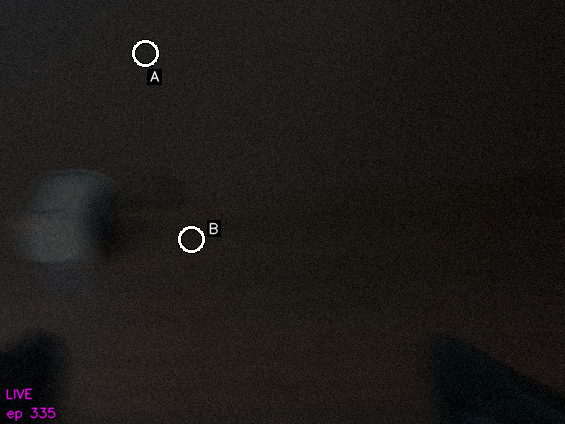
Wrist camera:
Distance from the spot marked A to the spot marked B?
Roughly 275 millimeters.
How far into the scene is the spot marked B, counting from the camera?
Close to 522 millimeters.
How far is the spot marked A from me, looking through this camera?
It's roughly 528 millimeters from the lens.
